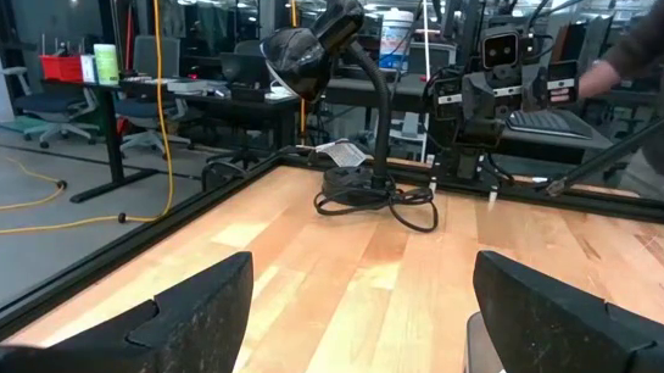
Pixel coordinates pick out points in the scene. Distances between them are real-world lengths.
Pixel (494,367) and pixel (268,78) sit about two hundred thirty centimetres from each other.
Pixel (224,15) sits three hundred sixty-three centimetres from the camera.
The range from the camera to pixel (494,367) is twenty-seven centimetres.
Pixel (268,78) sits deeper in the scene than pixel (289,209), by one hundred seventy-eight centimetres.
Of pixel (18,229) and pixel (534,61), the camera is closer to pixel (534,61).
